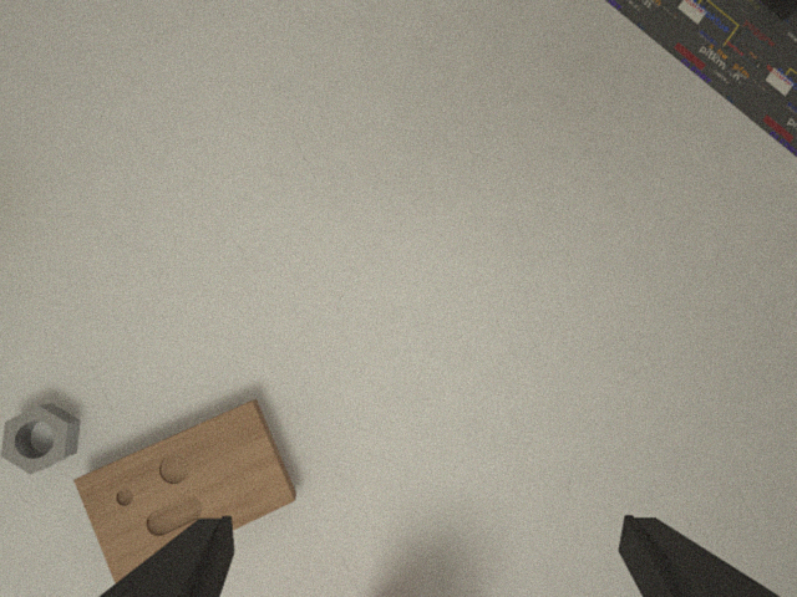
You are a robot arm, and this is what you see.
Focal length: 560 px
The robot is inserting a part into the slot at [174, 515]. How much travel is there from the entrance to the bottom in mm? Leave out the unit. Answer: 4
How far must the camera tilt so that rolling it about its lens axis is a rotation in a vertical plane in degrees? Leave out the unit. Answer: 80
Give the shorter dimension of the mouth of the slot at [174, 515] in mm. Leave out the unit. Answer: 14
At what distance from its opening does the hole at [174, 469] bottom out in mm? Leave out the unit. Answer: 4
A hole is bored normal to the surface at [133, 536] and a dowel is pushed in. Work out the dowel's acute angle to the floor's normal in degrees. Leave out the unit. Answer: 0
